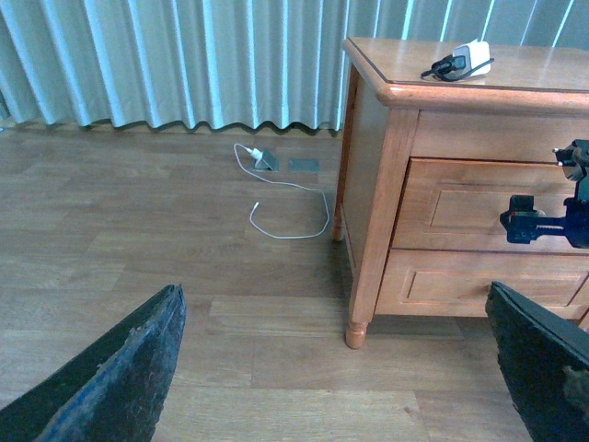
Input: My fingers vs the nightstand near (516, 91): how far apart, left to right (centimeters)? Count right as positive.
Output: 24.9
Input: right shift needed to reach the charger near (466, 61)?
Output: Yes
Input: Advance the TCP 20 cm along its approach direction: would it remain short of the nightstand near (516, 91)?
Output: Yes
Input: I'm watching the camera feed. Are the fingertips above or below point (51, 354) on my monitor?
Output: Above
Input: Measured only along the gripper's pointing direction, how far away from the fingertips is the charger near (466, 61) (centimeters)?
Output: 38.7
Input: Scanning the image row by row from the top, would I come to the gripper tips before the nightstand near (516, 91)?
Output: No
